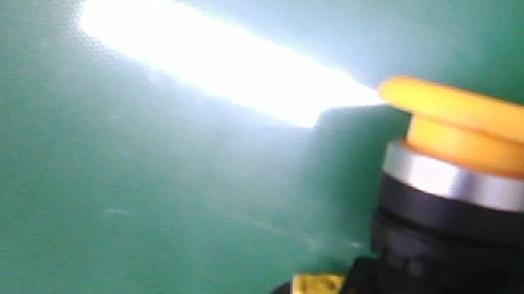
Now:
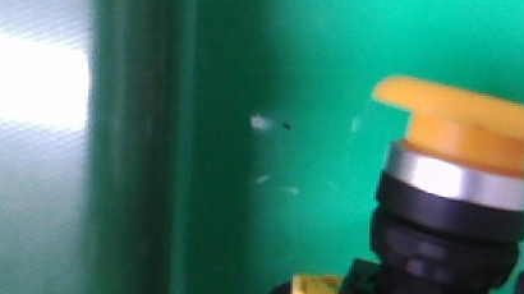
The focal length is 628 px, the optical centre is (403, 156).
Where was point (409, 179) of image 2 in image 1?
moved
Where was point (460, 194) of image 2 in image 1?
moved
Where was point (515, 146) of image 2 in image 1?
moved
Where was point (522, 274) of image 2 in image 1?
on the gripper
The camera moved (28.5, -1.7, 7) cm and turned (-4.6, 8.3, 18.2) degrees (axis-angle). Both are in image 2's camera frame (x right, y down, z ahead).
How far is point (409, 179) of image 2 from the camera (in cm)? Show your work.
Same point in image 1: it moved, so can't triangulate
Estimated depth: about 10.1 cm
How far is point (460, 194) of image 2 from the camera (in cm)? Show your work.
Same point in image 1: it moved, so can't triangulate
Estimated depth: about 9.8 cm
